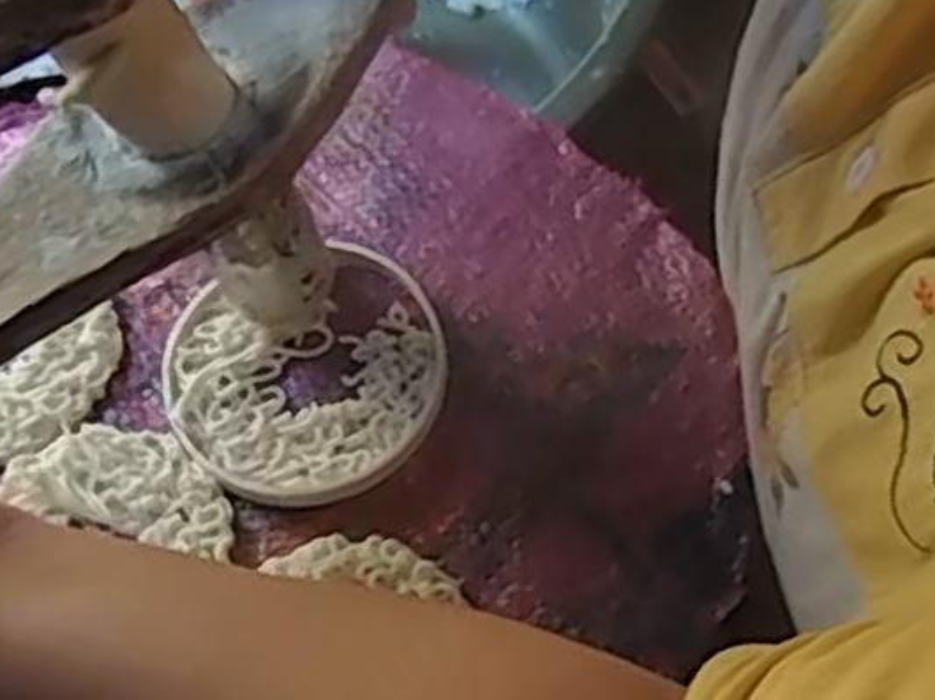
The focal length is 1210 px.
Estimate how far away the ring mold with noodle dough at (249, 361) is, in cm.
37.4
